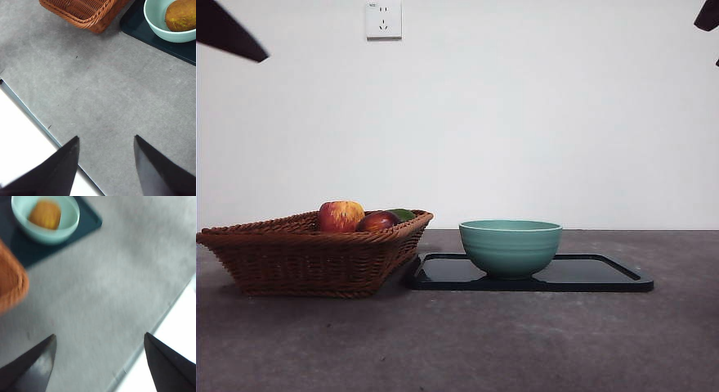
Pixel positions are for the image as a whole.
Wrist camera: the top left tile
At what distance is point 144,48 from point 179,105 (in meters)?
0.129

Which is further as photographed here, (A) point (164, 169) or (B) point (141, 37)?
(B) point (141, 37)

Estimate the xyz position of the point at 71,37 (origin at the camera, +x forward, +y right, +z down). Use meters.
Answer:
(0.430, -0.061, -0.141)

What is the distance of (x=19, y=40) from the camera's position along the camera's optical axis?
0.497 meters

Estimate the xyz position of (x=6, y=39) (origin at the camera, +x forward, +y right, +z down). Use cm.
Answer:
(51.9, -25.1, -16.1)

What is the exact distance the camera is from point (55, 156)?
0.309 feet

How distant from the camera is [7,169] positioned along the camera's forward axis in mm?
367

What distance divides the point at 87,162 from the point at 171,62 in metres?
0.225

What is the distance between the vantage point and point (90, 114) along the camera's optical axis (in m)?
0.342

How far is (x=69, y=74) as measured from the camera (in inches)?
15.52

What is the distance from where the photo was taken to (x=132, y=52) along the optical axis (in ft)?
1.164

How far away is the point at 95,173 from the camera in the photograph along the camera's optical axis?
30.0 cm

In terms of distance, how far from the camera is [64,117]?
360mm

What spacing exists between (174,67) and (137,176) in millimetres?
189

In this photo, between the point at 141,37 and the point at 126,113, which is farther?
the point at 141,37

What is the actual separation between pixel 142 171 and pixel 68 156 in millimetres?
41

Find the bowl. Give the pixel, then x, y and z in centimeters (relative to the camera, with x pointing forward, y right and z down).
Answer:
(176, 36), at (27.5, 11.8, -9.3)

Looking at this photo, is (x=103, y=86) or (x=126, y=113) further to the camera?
(x=103, y=86)
